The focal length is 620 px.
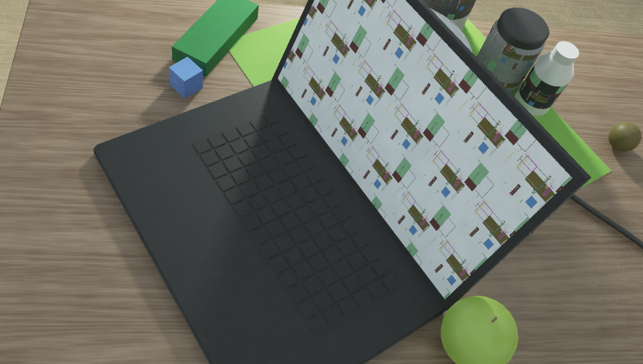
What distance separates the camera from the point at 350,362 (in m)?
0.605

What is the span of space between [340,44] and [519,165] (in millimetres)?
247

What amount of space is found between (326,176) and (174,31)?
0.298m

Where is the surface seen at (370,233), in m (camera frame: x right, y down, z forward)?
(0.055, 0.057, 0.689)

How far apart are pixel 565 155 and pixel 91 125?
1.696 feet

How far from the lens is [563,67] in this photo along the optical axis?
2.570 ft

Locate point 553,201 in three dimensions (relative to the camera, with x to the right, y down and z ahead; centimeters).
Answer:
(20.0, 1.7, 53.3)

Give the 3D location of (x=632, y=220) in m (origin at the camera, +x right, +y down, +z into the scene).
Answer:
(0.391, 0.048, 0.778)

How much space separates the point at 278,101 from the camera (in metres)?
0.771

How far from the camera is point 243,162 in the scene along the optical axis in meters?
0.711

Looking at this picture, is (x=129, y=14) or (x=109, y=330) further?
(x=129, y=14)

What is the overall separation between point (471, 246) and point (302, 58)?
30.1 centimetres

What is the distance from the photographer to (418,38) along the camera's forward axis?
0.603m

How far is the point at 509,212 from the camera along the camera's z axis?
0.568m

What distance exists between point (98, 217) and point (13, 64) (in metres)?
0.245

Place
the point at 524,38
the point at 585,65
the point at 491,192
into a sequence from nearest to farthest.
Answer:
the point at 491,192 → the point at 524,38 → the point at 585,65

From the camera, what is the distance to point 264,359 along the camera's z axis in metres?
0.593

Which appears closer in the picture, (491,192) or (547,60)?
(491,192)

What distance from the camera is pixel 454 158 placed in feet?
1.973

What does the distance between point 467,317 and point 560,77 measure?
0.366 meters

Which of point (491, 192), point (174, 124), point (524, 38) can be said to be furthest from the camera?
point (524, 38)

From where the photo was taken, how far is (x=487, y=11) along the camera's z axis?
7.879 feet
